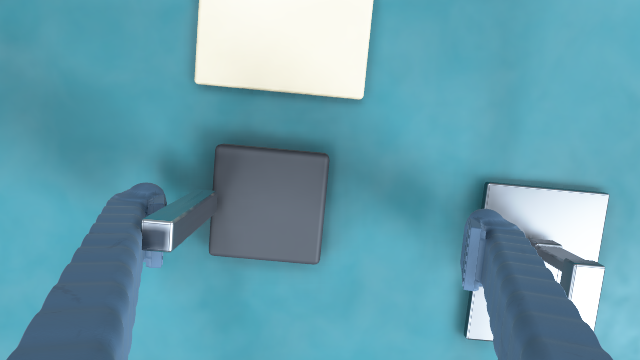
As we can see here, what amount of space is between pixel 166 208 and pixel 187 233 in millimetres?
17

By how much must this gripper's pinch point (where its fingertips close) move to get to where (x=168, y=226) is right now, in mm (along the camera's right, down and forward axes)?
(-69, -11, -84)

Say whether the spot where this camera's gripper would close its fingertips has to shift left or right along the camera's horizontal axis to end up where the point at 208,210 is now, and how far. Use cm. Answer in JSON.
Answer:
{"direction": "left", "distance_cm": 6.8}

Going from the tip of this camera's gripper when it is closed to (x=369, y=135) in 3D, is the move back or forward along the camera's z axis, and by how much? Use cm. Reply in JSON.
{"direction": "forward", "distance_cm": 2.8}

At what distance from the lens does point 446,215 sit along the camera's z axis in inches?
13.28

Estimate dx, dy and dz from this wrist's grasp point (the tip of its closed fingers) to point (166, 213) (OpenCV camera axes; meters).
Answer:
(-0.075, -0.017, -0.069)

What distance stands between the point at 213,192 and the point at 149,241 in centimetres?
9.2

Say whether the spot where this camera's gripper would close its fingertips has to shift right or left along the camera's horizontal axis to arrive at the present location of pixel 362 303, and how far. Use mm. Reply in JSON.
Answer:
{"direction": "right", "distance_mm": 35}

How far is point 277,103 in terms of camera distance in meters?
0.326

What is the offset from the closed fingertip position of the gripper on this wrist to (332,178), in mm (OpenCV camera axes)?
(12, -35, 32)

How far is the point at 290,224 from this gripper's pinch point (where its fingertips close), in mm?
25

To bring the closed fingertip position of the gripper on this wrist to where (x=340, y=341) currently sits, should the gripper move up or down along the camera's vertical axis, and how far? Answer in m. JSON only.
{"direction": "down", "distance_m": 0.090}

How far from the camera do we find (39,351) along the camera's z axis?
0.324 ft

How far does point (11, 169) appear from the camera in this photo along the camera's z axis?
1.085ft

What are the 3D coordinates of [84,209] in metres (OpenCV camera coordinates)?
(-0.173, 0.022, 0.335)

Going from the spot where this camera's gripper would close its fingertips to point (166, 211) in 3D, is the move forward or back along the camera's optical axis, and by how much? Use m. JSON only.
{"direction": "back", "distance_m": 0.065}

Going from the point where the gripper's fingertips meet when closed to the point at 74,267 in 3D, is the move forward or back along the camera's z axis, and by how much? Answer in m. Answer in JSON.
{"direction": "back", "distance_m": 0.151}

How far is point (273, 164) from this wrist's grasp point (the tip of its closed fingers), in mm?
55

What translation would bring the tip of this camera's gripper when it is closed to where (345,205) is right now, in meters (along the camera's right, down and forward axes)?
(0.022, -0.015, 0.035)
